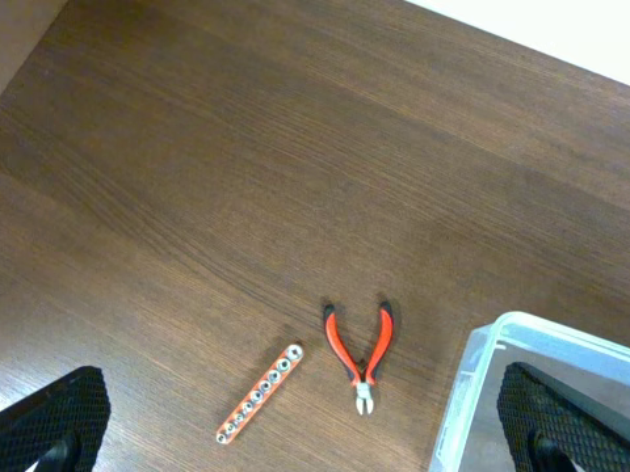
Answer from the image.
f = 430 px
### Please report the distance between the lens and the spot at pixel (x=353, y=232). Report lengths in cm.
~47.0 cm

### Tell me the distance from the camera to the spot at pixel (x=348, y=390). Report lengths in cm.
~43.1 cm

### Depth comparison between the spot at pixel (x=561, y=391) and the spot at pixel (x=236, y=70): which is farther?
the spot at pixel (x=236, y=70)

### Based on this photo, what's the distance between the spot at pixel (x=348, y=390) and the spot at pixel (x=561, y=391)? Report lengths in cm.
~37.6 cm

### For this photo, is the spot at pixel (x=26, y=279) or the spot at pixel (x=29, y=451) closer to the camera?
the spot at pixel (x=29, y=451)

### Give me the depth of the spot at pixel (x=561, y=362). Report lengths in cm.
~42.5 cm

